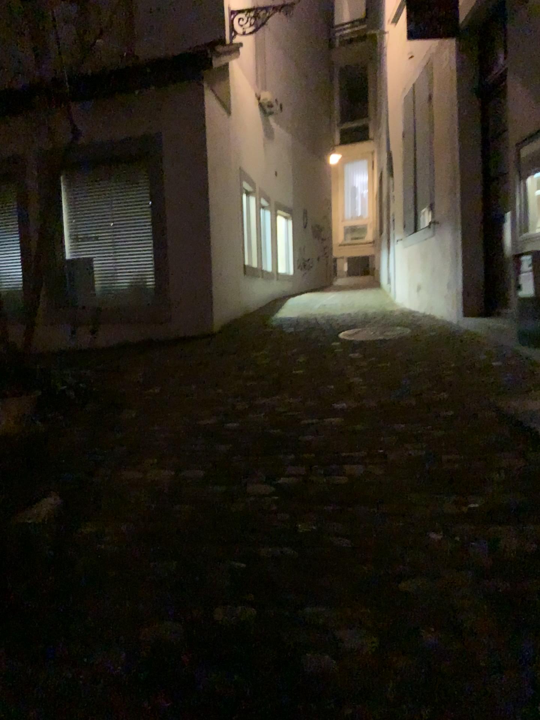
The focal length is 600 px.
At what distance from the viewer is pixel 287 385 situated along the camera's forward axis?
3963 mm

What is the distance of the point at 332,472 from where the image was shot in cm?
255

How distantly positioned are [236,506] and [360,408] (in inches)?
51.5

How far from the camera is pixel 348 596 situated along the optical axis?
5.70 ft

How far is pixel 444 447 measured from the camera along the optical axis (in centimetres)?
274

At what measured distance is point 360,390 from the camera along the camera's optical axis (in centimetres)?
372

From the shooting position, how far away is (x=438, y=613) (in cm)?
167

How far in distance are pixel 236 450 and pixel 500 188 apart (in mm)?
3151

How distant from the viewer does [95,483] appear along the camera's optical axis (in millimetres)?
2529

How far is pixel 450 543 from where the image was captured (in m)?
1.98

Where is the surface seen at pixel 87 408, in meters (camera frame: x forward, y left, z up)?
(3.65, 1.11, -0.34)

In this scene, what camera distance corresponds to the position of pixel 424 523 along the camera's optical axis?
210 cm

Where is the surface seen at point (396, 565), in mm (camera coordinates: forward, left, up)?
(1873, -400, -668)

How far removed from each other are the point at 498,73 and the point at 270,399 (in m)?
3.12

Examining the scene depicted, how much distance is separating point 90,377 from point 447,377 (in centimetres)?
251

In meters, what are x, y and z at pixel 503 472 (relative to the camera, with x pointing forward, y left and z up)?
(2.39, -0.94, -0.48)
